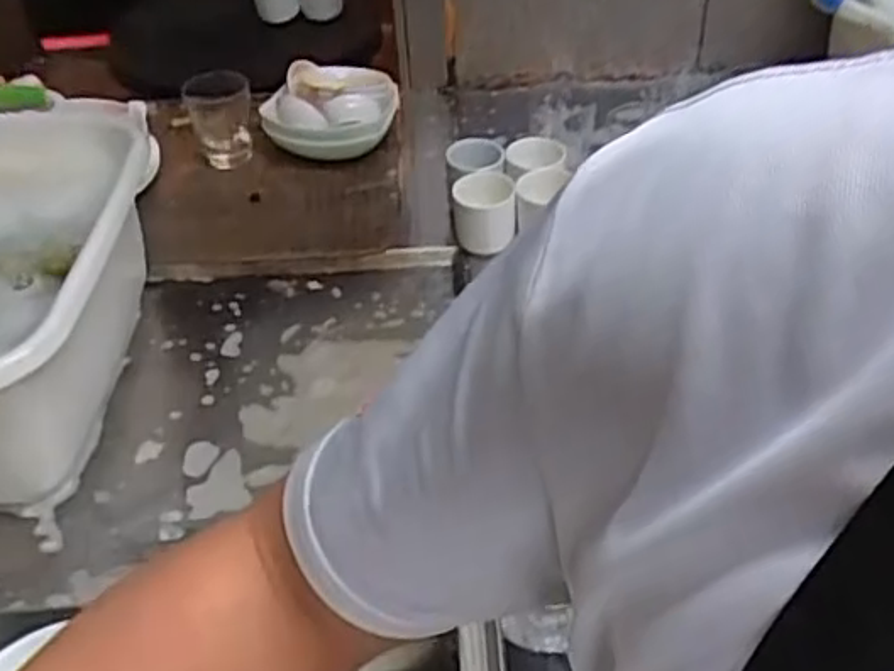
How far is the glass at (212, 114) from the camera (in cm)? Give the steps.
Edge pixels: (217, 70), (217, 169)
Physical span ≈ 12.4 cm
Span in the image = 169 − 70 = 99 px
Focal length ≈ 950 px
Depth = focal length × physical span / span in the image = 950 × 12.4 / 99 = 119.0 cm
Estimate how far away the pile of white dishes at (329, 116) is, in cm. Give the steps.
Edge pixels: (258, 109), (398, 109)
Physical span ≈ 17.4 cm
Span in the image = 398 − 258 = 140 px
Depth = focal length × physical span / span in the image = 950 × 17.4 / 140 = 118.1 cm
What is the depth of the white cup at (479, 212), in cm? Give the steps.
Edge pixels: (483, 169), (483, 256)
Physical span ≈ 9.4 cm
Span in the image = 256 − 169 = 87 px
Depth = focal length × physical span / span in the image = 950 × 9.4 / 87 = 102.6 cm
